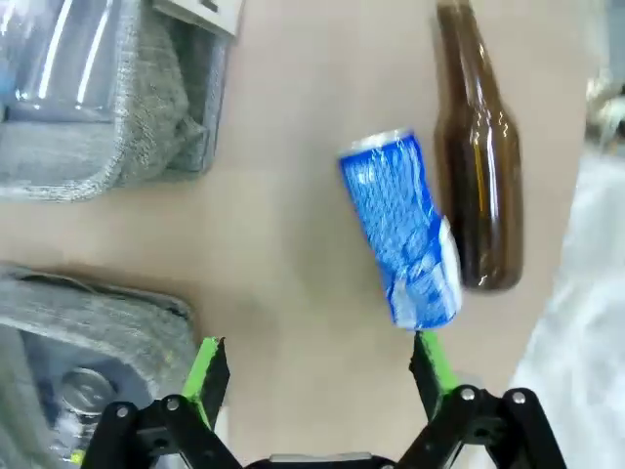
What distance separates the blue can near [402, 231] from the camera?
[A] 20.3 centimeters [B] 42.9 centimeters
[A] 20.3 centimeters
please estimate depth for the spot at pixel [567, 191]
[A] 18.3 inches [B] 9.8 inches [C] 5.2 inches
[B] 9.8 inches
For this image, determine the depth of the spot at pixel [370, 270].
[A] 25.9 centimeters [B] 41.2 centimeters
[A] 25.9 centimeters
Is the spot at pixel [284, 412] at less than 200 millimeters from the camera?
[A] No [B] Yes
[A] No
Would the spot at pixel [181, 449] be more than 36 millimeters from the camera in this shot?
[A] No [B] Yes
[B] Yes
